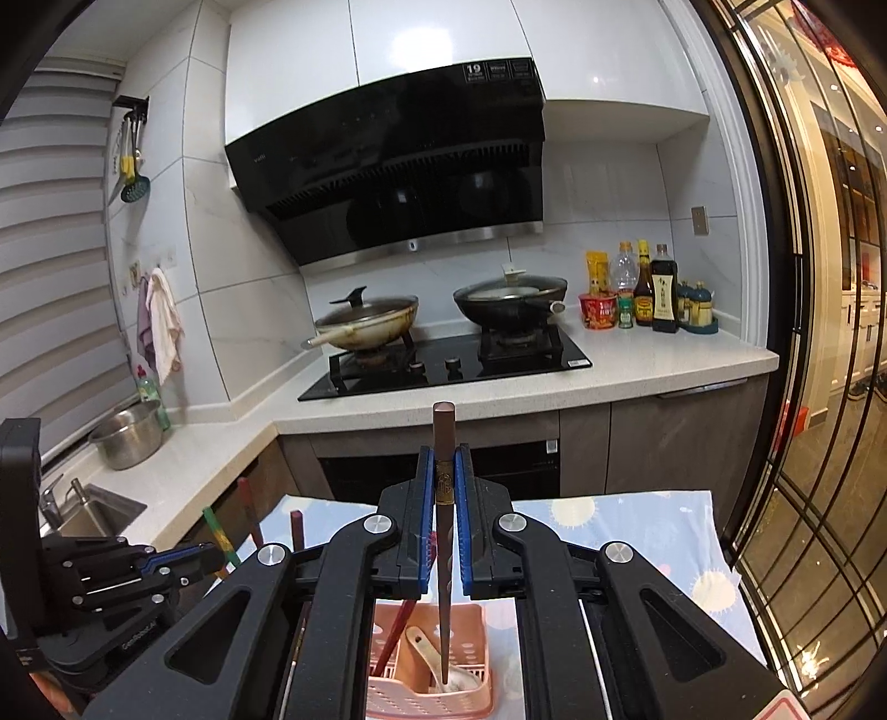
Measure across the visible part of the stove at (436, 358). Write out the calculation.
Actual size: about 70.0 cm
Edges: (329, 370), (574, 343)
Size in the image = sqrt((574 - 329)^2 + (370 - 343)^2) = 246 px
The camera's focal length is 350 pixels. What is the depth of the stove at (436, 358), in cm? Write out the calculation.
Distance from the camera = focal length * actual size / size in the image = 350 * 70.0 / 246 = 99.6 cm
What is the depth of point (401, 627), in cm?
19.1
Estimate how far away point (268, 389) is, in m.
0.949
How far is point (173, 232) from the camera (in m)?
0.639
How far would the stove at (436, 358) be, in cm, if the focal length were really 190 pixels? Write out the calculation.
Distance from the camera = focal length * actual size / size in the image = 190 * 70.0 / 246 = 54.1 cm
